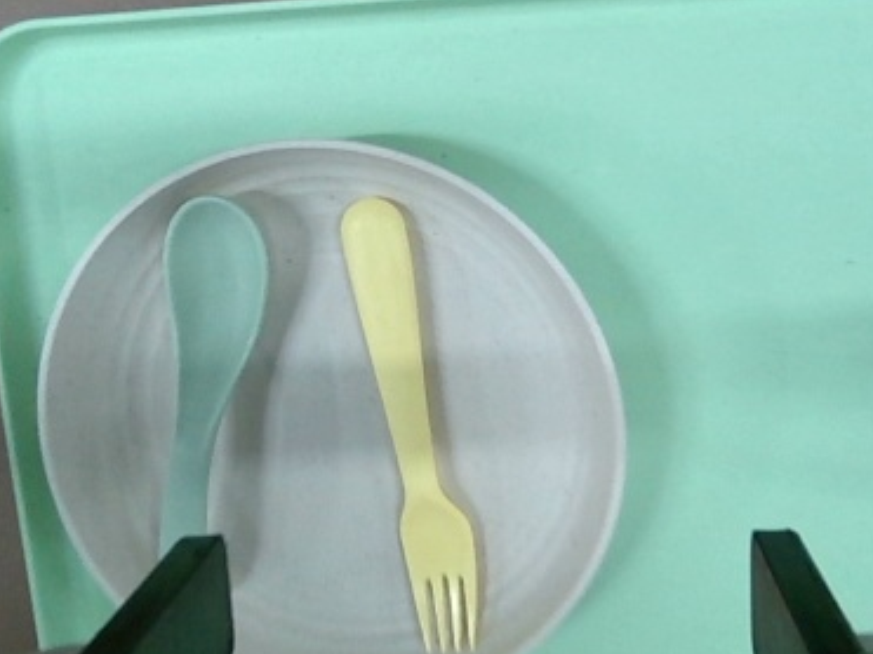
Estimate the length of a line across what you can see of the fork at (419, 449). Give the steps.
Actual span ≈ 16.2 cm
Edge pixels: (370, 199), (460, 652)
Span in the image = sqrt((460 - 370)^2 + (652 - 199)^2) = 462 px
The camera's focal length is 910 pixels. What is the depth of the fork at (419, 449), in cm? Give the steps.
Distance from the camera = focal length * actual span / span in the image = 910 * 16.2 / 462 = 31.9 cm
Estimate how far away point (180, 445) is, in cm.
32.1
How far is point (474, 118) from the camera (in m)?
0.304
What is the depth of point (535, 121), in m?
0.302
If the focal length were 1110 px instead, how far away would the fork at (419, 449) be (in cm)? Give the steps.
Distance from the camera = focal length * actual span / span in the image = 1110 * 16.2 / 462 = 38.9 cm
